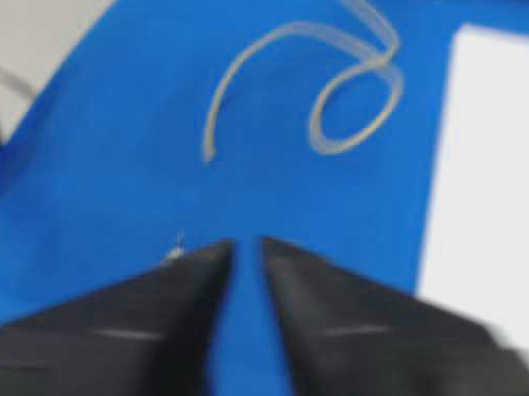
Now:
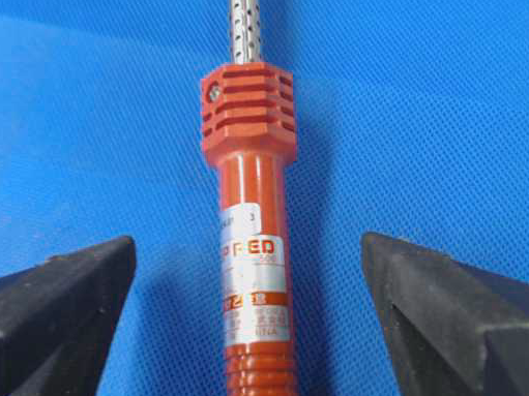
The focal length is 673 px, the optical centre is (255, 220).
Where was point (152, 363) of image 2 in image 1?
out of view
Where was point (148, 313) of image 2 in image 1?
out of view
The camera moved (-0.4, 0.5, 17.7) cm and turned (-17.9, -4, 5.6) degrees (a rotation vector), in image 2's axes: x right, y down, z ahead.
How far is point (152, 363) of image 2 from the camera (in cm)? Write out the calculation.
Match in image 1: out of view, so can't triangulate
Depth by eye ≈ 16.0 cm
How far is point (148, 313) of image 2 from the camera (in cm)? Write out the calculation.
Match in image 1: out of view, so can't triangulate
Depth by eye ≈ 16.4 cm
